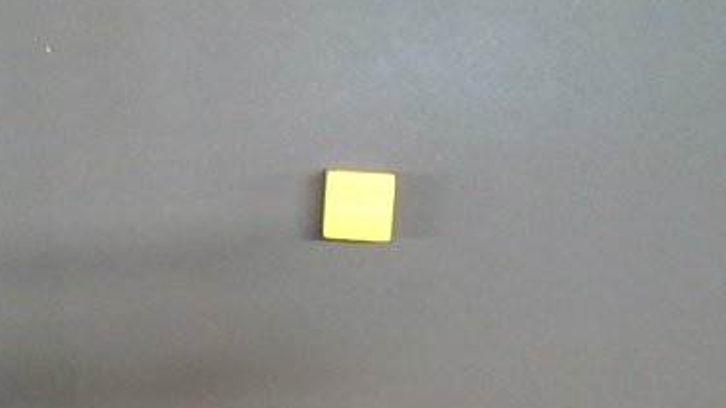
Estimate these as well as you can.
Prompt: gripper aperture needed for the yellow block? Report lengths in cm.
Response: Approx. 5.1 cm.

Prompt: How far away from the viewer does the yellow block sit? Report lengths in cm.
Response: Approx. 55.3 cm.

